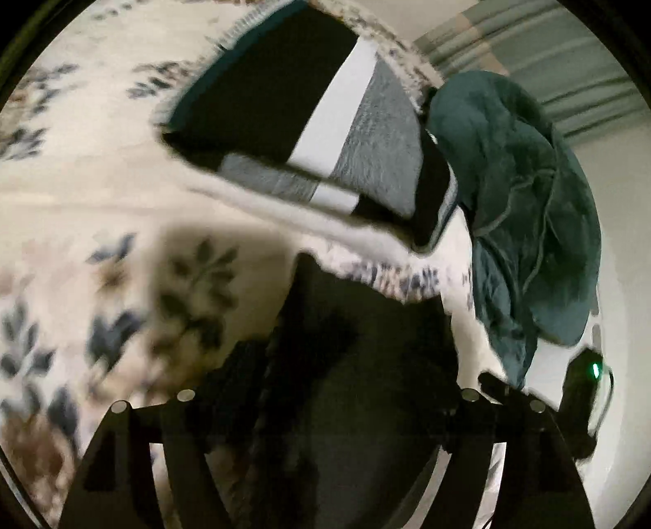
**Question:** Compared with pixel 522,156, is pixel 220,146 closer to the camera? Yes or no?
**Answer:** yes

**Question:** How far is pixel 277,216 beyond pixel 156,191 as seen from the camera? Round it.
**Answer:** 0.06 meters

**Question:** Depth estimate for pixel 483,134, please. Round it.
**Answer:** 0.41 meters

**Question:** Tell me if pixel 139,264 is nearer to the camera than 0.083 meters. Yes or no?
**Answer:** no

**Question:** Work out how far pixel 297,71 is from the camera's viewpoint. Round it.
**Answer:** 0.16 meters

